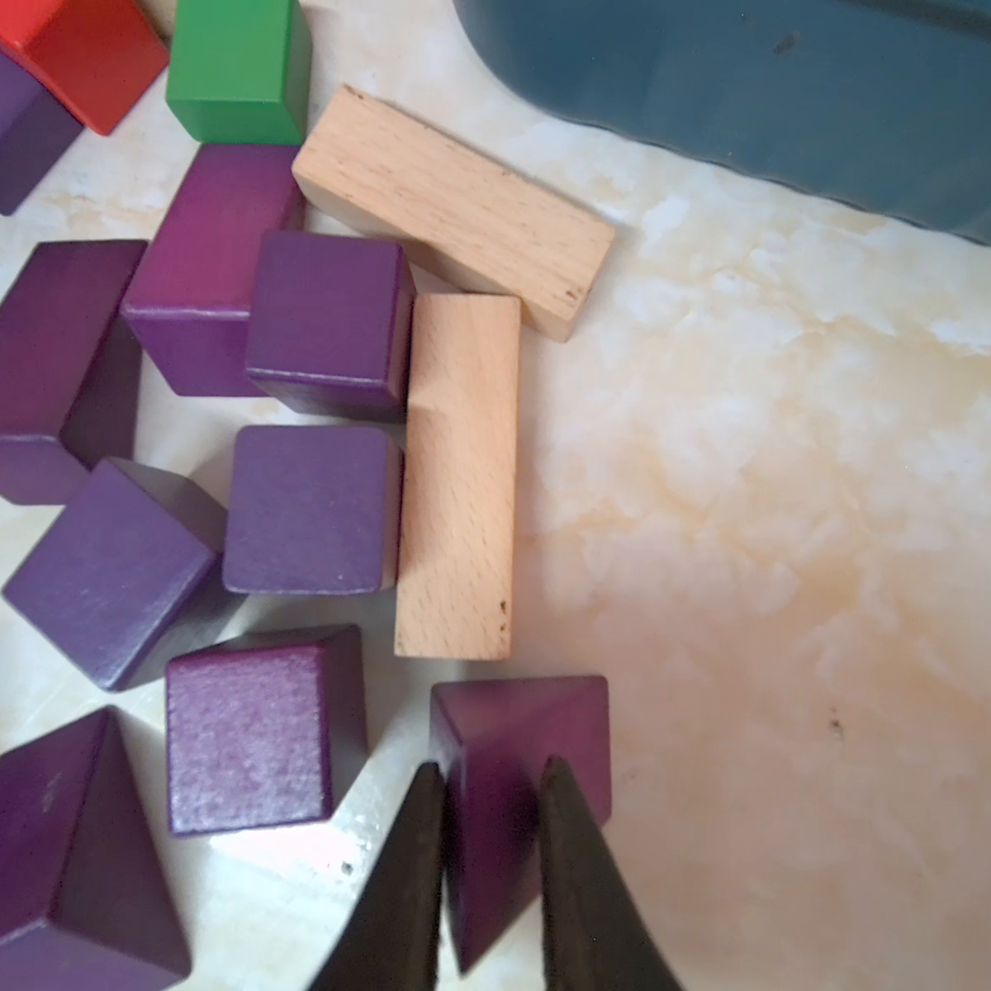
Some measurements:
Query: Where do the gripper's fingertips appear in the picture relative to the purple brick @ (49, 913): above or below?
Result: above
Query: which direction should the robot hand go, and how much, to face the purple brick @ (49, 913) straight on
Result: left 3.0 in and down 0.7 in
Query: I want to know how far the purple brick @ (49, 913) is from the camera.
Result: 3.8 in
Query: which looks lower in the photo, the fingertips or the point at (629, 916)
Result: the point at (629, 916)
